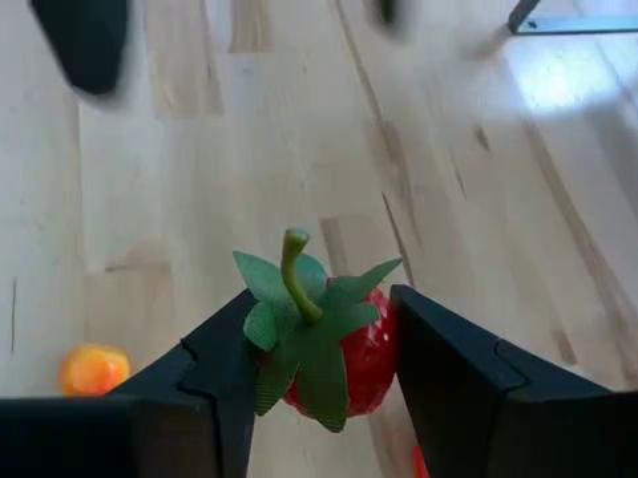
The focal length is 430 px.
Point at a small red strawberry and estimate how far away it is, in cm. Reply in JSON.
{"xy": [320, 319], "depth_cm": 8.7}
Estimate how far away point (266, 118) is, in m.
0.28
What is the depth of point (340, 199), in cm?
26.5
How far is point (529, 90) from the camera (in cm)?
32.1
